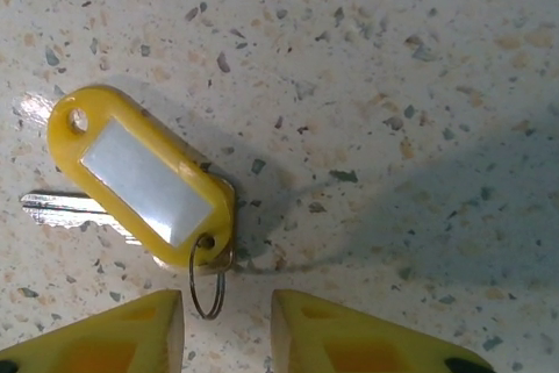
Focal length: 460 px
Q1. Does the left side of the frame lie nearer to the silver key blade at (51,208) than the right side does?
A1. Yes.

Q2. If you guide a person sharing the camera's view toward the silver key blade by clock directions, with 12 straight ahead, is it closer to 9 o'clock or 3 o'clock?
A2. 9 o'clock.

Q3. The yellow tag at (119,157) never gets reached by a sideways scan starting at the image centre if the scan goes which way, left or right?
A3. Right.

